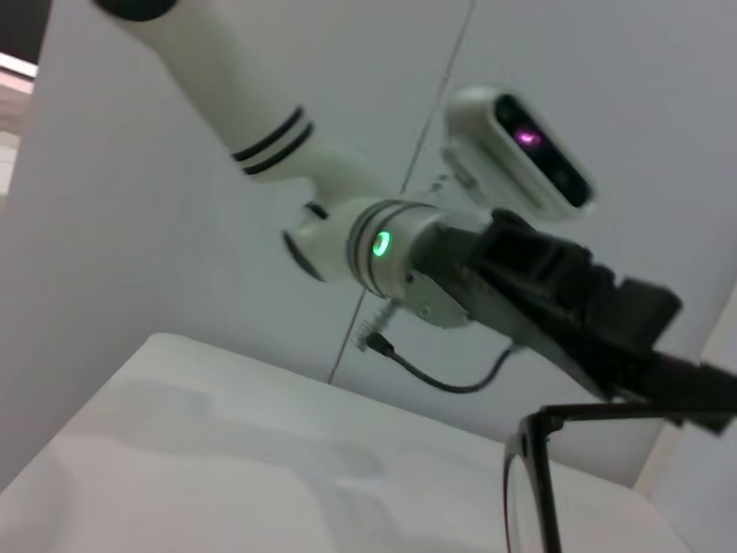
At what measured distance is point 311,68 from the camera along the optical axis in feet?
2.231

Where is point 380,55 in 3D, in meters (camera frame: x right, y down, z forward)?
(0.004, -0.217, 0.681)

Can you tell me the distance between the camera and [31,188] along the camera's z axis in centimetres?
69.6

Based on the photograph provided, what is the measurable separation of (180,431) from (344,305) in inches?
9.43

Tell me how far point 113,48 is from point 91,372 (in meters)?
0.333

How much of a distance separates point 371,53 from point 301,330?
0.958 feet

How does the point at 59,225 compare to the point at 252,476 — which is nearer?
the point at 252,476

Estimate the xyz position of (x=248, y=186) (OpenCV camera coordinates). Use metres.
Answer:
(-0.129, -0.093, 0.705)

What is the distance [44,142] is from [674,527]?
2.424 feet

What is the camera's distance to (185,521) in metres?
0.459

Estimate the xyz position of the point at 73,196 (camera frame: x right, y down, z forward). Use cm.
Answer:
(-30.1, -8.2, 70.0)

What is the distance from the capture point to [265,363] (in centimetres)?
75.2

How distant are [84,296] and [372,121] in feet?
1.138

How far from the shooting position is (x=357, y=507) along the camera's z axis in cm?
55.0

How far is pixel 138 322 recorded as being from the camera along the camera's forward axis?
2.416 feet

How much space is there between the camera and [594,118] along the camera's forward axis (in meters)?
0.708

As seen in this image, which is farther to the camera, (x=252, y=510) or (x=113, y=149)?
(x=113, y=149)

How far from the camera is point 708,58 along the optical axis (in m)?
0.703

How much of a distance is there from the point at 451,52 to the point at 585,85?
0.455 ft

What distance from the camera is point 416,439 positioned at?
2.312ft
